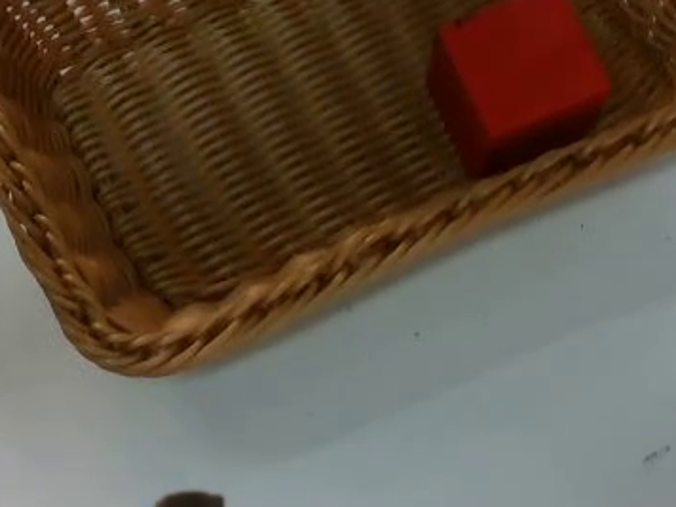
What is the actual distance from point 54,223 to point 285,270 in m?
0.089

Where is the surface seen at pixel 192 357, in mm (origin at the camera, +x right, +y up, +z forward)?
(-50, -36, 398)

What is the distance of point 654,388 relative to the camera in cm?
45.5

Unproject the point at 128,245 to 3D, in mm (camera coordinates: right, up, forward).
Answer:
(-84, 3, 461)

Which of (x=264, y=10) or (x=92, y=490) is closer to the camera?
(x=92, y=490)

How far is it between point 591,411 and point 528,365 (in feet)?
0.094

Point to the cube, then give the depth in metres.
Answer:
(519,71), 0.435 metres

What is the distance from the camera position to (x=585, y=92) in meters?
0.434

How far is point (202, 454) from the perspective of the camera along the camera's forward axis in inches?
17.31

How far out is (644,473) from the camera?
0.441 meters

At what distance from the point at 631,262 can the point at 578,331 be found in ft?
0.124

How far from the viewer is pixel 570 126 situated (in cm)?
44.4

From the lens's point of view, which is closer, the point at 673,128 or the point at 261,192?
the point at 673,128

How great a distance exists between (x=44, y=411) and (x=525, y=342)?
0.190 metres

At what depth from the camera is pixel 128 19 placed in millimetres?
494

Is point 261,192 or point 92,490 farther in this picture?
point 261,192

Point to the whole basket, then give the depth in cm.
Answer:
(147, 321), 42.4 cm

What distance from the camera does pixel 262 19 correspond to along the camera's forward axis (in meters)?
0.506

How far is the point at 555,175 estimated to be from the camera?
1.398 ft
